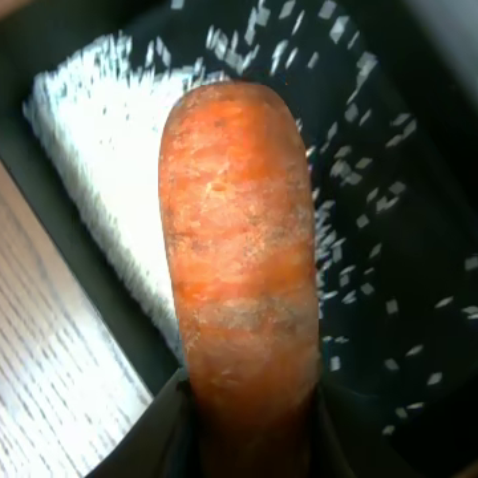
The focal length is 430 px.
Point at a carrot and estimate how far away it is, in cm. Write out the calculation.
Pixel: (242, 252)
Endpoints: (173, 286), (315, 275)
Apparent size = √((315 - 173)² + (286 - 275)²) = 142 px
Physical size ≈ 2.5 cm
Depth = focal length × physical size / apparent size = 430 × 2.5 / 142 = 7.6 cm
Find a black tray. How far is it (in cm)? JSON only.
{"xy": [442, 252], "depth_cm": 22.2}
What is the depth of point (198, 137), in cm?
7.1
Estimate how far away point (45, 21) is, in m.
0.192
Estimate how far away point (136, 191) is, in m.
0.219
